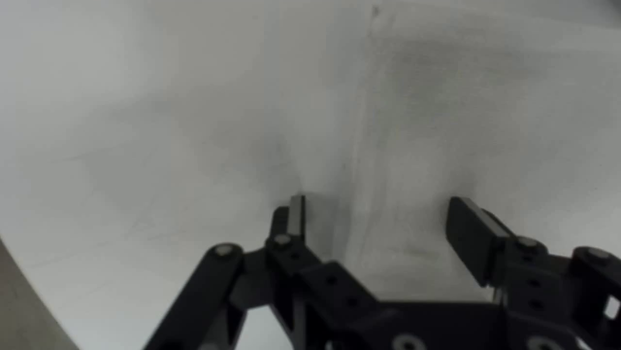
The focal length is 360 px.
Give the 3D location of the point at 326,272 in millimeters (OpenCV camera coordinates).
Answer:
(4, 26, 98)

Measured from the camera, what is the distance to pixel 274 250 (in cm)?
11.6

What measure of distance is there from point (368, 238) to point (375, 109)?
63mm

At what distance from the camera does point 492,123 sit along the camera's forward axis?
0.518 ft

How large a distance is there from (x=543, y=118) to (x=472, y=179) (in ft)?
0.128

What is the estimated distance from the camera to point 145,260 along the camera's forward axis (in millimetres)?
172

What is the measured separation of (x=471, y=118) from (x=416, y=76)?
0.102 ft

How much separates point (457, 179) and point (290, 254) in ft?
0.306

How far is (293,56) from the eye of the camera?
148mm

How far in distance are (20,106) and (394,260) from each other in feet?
0.592

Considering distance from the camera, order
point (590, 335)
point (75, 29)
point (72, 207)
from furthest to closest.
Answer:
point (72, 207) > point (75, 29) > point (590, 335)

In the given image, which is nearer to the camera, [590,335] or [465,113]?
[590,335]

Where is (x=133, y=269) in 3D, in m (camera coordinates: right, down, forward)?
(-0.087, 0.045, 0.173)

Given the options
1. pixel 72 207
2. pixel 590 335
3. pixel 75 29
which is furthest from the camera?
pixel 72 207

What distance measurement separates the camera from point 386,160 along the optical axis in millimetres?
164

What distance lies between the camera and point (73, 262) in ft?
0.559

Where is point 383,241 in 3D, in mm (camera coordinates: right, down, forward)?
(35, 32, 175)

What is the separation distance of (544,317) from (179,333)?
84mm

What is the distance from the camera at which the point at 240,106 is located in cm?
15.3

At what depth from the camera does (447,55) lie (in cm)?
15.0

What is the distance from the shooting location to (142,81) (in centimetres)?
14.8
